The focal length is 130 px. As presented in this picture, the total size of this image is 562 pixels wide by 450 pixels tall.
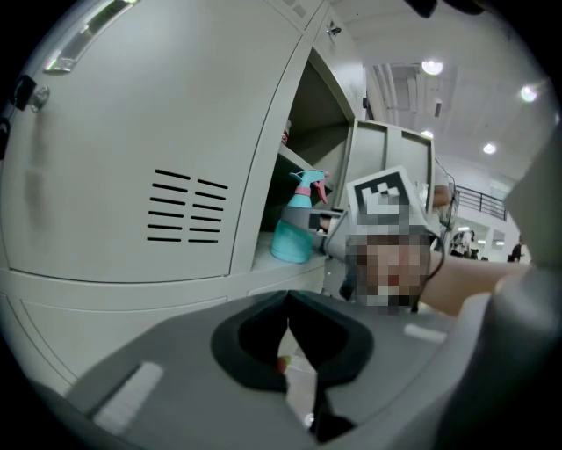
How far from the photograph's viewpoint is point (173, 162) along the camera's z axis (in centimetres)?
8.3

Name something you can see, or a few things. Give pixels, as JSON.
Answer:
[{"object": "bottle", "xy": [295, 229]}]

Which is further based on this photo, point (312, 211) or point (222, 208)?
point (312, 211)

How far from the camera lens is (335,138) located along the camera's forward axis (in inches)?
15.44

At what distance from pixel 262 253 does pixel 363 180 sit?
0.20 meters

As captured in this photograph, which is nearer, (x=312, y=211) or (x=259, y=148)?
(x=259, y=148)

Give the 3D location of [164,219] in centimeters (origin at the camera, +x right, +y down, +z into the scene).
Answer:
(-9.8, -0.5, 8.9)

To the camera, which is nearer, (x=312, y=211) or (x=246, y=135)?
(x=246, y=135)

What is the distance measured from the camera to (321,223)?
168 mm

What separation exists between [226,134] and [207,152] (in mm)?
27

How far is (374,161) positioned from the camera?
0.30 m

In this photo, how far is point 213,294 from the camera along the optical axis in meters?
0.14

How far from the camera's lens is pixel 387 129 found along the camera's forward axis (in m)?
0.27

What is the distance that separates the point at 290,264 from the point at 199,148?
0.21 meters

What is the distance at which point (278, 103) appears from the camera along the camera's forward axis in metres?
0.13

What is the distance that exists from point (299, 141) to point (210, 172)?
519 millimetres

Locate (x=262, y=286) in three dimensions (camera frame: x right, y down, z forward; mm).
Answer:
(-30, 96, 194)

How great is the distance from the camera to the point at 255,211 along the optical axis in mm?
154
